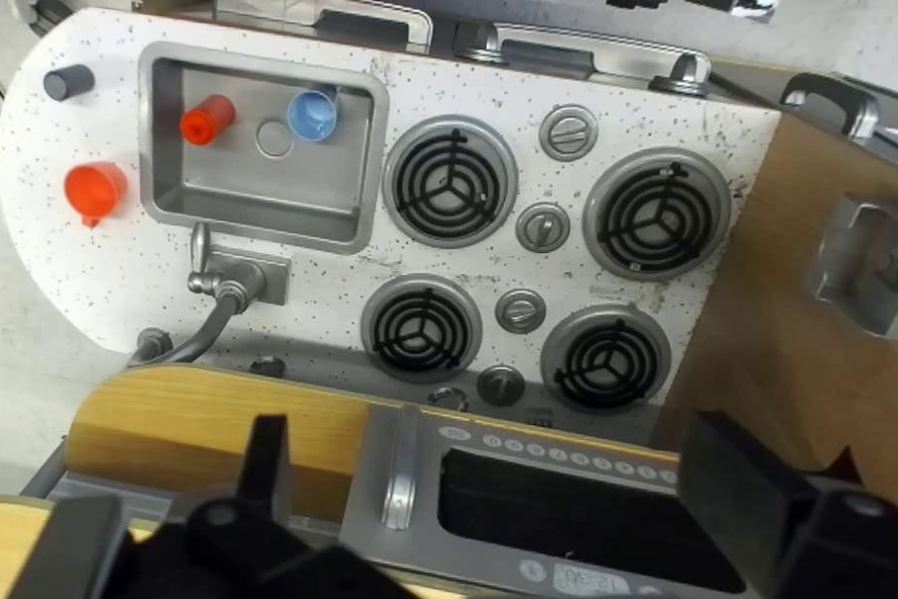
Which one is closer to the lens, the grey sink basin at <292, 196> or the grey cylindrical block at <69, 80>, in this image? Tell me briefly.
The grey cylindrical block, it seems.
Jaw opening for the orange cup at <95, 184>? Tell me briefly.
Around 5.9cm across.
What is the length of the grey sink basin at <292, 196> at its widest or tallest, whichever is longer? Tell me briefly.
Probably 24.6cm.
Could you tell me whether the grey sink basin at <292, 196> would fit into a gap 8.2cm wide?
No
